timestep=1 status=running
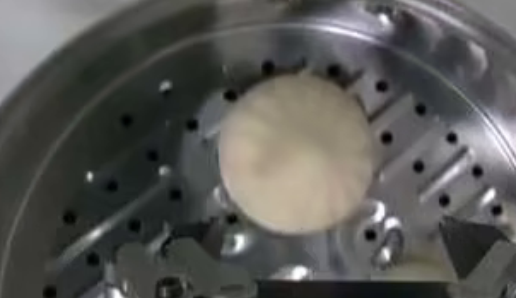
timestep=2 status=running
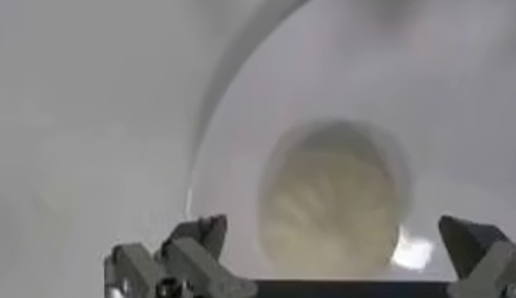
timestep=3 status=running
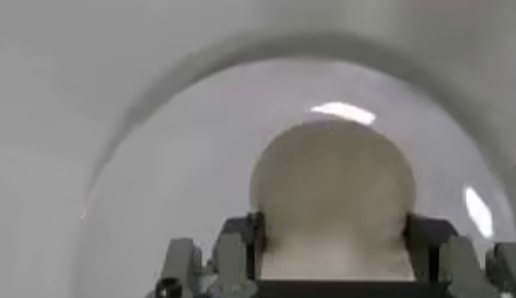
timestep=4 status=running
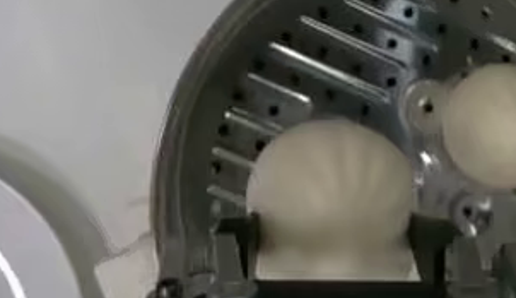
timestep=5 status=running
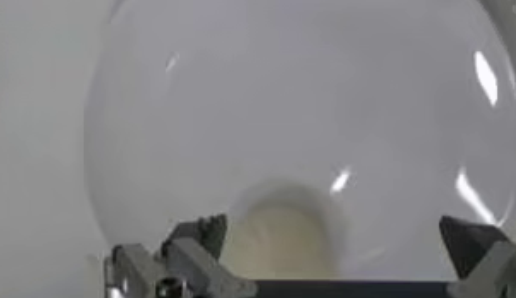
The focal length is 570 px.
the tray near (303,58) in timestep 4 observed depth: 13.8 in
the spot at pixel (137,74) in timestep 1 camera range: 11.5 in
